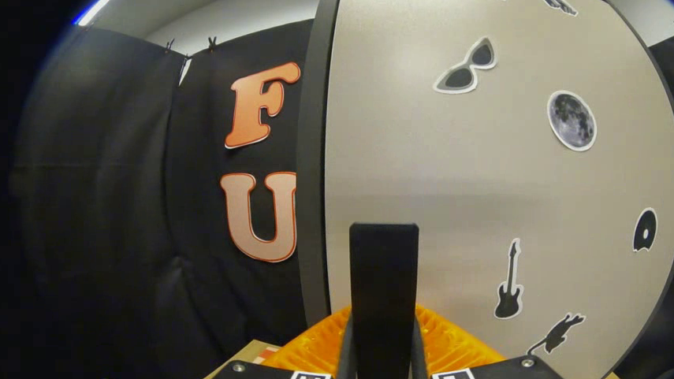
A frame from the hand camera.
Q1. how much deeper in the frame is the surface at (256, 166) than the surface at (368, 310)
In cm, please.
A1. 66.4cm.

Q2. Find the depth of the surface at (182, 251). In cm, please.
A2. 80.1cm.

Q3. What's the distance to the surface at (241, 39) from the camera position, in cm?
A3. 89.4cm.

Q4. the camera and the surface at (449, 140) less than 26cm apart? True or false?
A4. True.

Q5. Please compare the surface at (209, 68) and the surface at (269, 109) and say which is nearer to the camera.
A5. The surface at (269, 109).

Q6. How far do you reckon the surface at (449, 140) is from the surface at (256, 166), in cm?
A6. 70.2cm.

